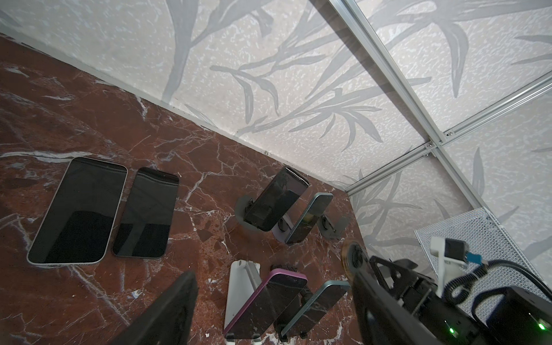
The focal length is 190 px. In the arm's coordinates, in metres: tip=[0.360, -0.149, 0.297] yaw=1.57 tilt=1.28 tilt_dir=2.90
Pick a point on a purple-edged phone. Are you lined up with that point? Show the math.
Purple-edged phone: pixel (279, 289)
Where the gripper would land if lowered vertically: (136, 332)
Offset right in the image ≈ 0.143 m
Offset up in the image ≈ 0.045 m
Image right, in the arm's axes = (cos(yaw), sin(yaw)) = (cos(1.57), sin(1.57)) = (0.001, 1.000)
Image up, in the arm's axes = (-sin(yaw), cos(yaw)) = (-1.000, 0.001)
Move = offset right * image right + offset up * image up = 0.143 * (0.001, 1.000) + 0.045 * (-1.000, 0.001) = (-0.045, 0.143) m
Goal = tip + move = (0.360, -0.149) + (-0.045, 0.143) = (0.315, -0.006) m
Distance to move = sqrt((-0.045)^2 + 0.143^2) = 0.150 m
Lined up (within 0.02 m)? 0.150 >= 0.02, so no
